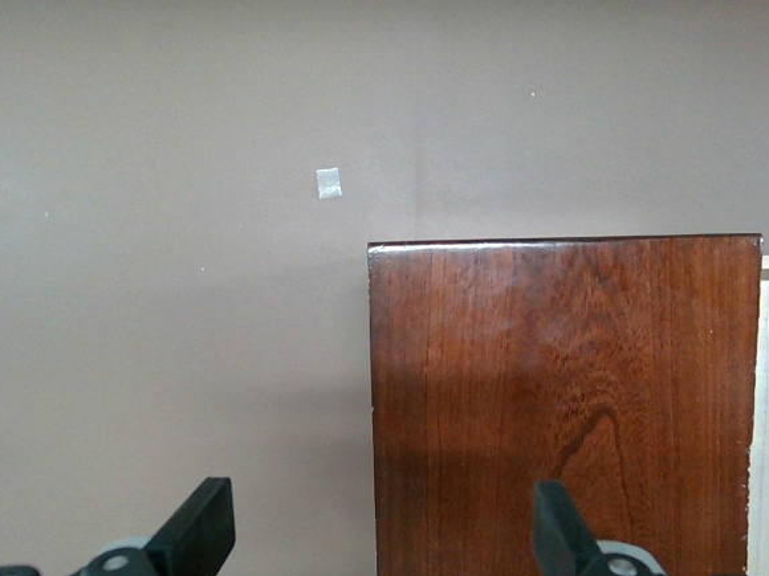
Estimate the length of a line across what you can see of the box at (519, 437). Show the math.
True size ≈ 25.2 cm
Edge pixels: (374, 441), (750, 431)
Size in pixels = sqrt((750 - 374)^2 + (441 - 431)^2) = 376 px
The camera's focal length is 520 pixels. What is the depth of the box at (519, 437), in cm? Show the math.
Depth = focal length * true size / size in pixels = 520 * 25.2 / 376 = 34.9 cm
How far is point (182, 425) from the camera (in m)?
0.576
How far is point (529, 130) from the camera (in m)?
0.530
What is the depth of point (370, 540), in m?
0.577
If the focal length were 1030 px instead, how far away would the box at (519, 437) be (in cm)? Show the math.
Depth = focal length * true size / size in pixels = 1030 * 25.2 / 376 = 69.0 cm
